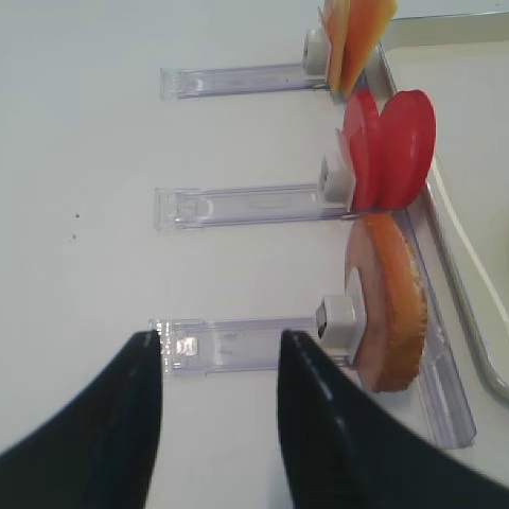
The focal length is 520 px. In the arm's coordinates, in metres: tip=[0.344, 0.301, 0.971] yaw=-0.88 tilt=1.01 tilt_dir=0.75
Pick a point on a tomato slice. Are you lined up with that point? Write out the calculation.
Tomato slice: pixel (407, 119)
Going straight down, the gripper lands at: (252, 499)
Gap right in the picture ≈ 0.113 m
Gap up in the picture ≈ 0.204 m
Picture right, in the arm's axes = (cos(yaw), sin(yaw)) = (cos(-0.88), sin(-0.88)) = (0.637, -0.771)
Picture up, in the arm's axes = (-sin(yaw), cos(yaw)) = (0.771, 0.637)
Move = gap right × picture right + gap up × picture up = 0.113 × (0.637, -0.771) + 0.204 × (0.771, 0.637) = (0.229, 0.043) m
Target = tip + move = (0.344, 0.301) + (0.229, 0.043) = (0.573, 0.344) m
Length of the move = √(0.229² + 0.043²) = 0.233 m
Lined up (within 0.02 m)? 0.233 ≥ 0.02, so no
